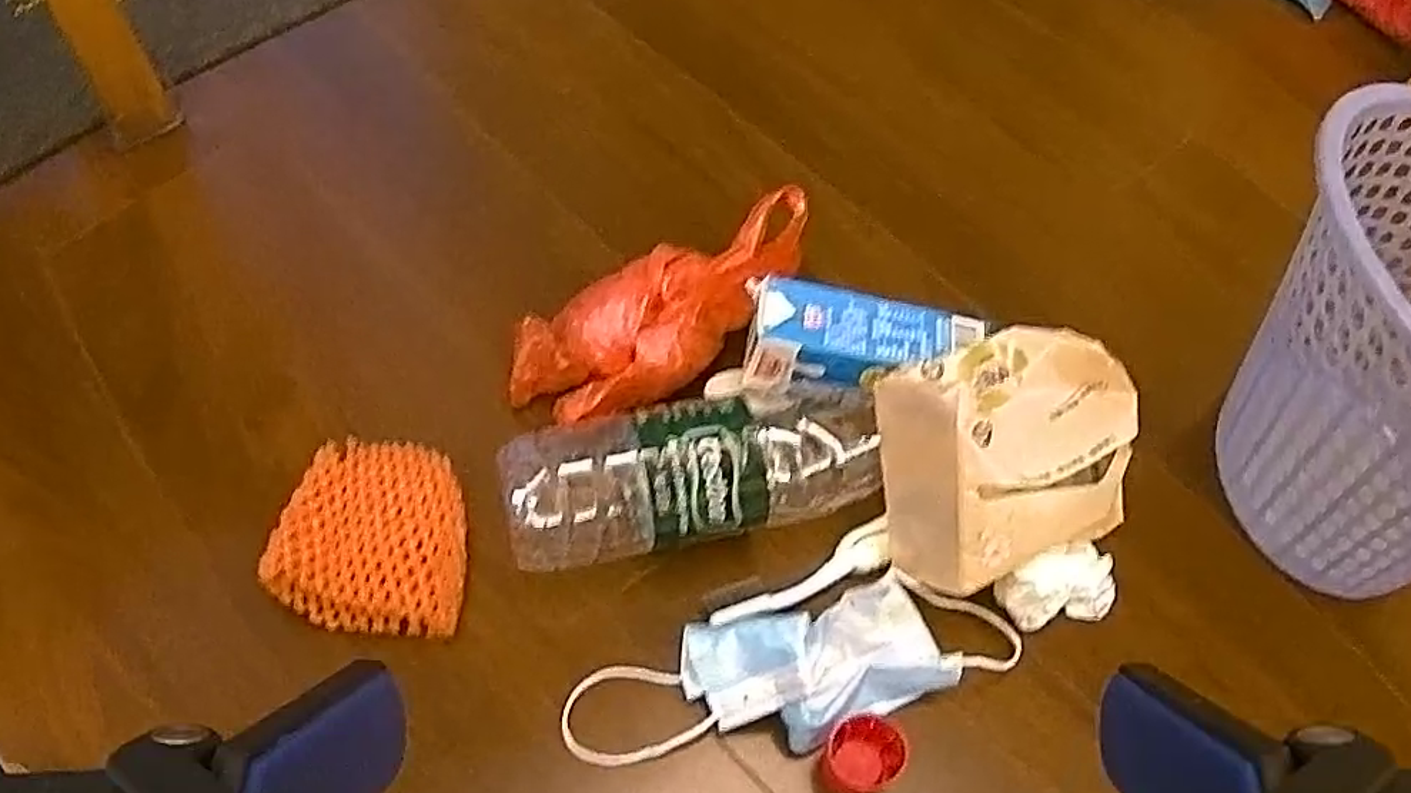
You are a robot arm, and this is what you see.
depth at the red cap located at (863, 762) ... 18.5 in.
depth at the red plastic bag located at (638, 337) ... 20.5 in.
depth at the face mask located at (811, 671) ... 18.2 in.
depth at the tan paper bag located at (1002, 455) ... 18.8 in.
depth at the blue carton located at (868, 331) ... 20.9 in.
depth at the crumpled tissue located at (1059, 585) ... 19.8 in.
